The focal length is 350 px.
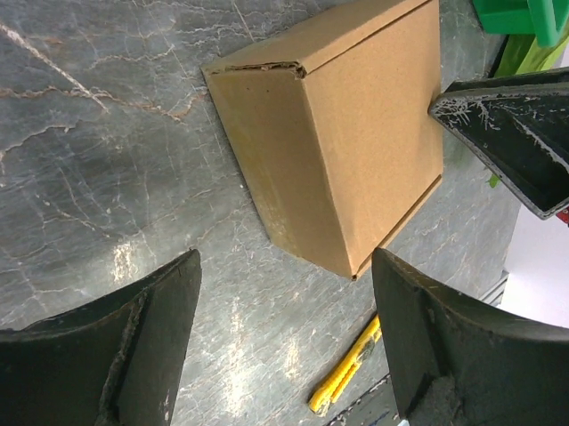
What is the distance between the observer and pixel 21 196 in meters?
0.128

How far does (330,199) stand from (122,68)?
99 millimetres

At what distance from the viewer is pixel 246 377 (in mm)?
239

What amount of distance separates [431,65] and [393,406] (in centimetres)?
42.4

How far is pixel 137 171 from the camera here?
15.3 cm

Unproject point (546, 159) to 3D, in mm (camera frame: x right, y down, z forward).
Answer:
(128, -26, 167)

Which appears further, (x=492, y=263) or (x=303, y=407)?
(x=492, y=263)

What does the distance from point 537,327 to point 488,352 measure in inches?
0.56

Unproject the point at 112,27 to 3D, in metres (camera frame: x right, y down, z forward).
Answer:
(-0.065, -0.070, 0.132)

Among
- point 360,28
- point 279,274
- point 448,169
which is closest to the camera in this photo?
point 360,28

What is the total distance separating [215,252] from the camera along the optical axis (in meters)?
0.193

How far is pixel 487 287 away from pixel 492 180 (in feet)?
1.120

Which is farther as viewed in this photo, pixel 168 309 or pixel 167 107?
pixel 167 107

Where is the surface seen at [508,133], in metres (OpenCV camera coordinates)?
(0.113, -0.040, 0.172)

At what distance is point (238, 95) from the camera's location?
0.151 metres

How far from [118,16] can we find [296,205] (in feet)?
0.351

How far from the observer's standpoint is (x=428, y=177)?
21.2 cm

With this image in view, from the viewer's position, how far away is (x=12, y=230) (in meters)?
0.128

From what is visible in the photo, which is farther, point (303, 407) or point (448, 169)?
point (448, 169)

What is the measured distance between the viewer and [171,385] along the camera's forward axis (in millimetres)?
113

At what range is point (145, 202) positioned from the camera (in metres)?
0.159

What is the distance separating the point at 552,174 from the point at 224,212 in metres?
0.167

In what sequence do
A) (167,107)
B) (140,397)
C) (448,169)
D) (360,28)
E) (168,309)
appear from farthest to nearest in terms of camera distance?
(448,169) → (167,107) → (360,28) → (168,309) → (140,397)
